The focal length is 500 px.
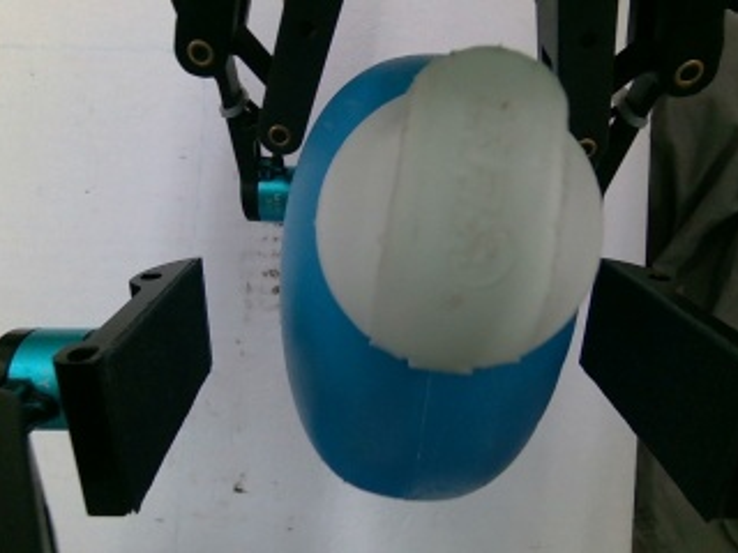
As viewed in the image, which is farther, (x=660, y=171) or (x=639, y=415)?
(x=660, y=171)

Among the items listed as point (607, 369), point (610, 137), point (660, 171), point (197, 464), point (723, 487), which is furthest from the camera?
point (660, 171)

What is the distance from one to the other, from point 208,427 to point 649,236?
0.357 metres

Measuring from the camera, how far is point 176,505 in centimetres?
32.9

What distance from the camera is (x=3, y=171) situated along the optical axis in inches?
13.18

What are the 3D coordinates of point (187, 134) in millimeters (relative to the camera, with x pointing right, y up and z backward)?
(-124, 97, -337)

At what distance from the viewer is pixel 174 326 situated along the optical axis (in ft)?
0.293

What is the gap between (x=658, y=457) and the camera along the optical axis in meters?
0.085

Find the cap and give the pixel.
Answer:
(464, 217)

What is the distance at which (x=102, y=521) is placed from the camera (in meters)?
0.328

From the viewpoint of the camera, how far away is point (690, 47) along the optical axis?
10.3cm

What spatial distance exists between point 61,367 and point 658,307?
0.092 meters

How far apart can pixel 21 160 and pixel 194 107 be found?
12.6cm

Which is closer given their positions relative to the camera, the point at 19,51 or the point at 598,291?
the point at 598,291

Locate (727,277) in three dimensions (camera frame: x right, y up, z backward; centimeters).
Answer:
(24.8, -0.1, -35.2)

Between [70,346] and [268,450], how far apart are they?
0.281 m

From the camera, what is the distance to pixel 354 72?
1.113ft

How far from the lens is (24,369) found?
74 mm
